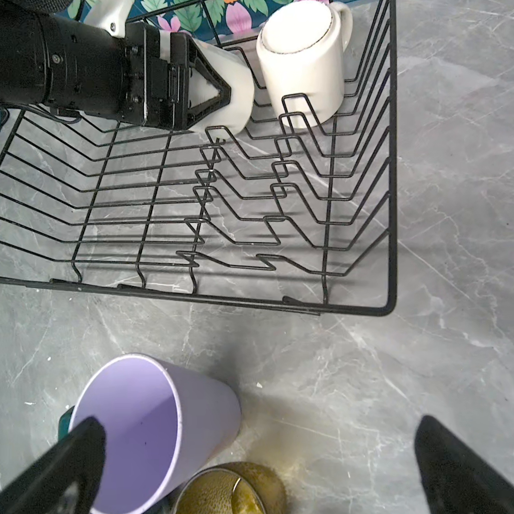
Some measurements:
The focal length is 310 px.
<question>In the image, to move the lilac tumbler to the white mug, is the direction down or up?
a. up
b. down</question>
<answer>a.</answer>
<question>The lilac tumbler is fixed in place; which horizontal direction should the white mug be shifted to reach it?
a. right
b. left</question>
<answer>b.</answer>
